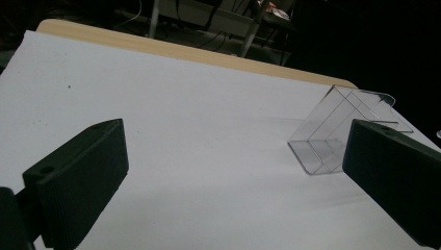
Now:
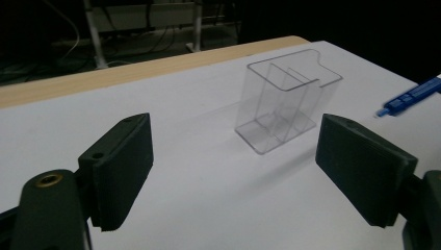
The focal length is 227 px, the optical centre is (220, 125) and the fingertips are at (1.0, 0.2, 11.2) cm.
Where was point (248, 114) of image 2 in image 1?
[303, 133]
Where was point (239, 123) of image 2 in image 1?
[293, 138]
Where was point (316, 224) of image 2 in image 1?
out of view
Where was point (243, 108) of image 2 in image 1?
[303, 127]
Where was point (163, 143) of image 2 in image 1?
[219, 128]
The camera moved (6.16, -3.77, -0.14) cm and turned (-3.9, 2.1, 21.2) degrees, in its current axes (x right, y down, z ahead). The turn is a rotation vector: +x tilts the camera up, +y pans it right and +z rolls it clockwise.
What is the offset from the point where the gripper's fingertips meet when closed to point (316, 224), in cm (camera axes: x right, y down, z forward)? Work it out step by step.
In image 1: out of view, so can't triangulate
Estimated depth ~ 23.6 cm
Right of the camera ~ 10.1 cm
Down from the camera ~ 10.4 cm
From the fingertips = (right, down, depth) - fingertips = (10.1, 10.4, 23.6) - (1.0, 0.2, 11.2) = (9.1, 10.2, 12.4) cm
Between the fingers? no
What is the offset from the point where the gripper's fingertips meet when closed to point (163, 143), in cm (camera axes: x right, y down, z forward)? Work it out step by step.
In image 1: (219, 128)
Lens distortion: small
Without the rotation = (219, 128) rotated by (3.9, -2.1, -21.2) degrees = (209, 115)
Shift in x = 209 - 163 = 46 px
Pixels from centre = 209 - 220 = -11 px
Depth = (focal length * move right - pixels from centre * move ahead) / shift = (227 * 6.16 - (-11) * (-0.14)) / 46 = (1398.32 - 1.54) / 46 = 1396.78 / 46 = 30.4 cm
Right of the camera = (x - centre x) * depth / focal length = (163 - 220) * 30.4 / 227 = -7.6 cm
Down from the camera = (y - centre y) * depth / focal length = (143 - 125) * 30.4 / 227 = 2.4 cm
From the fingertips = (right, down, depth) - fingertips = (-7.6, 2.4, 30.4) - (1.0, 0.2, 11.2) = (-8.6, 2.2, 19.2) cm
Between the fingers? no
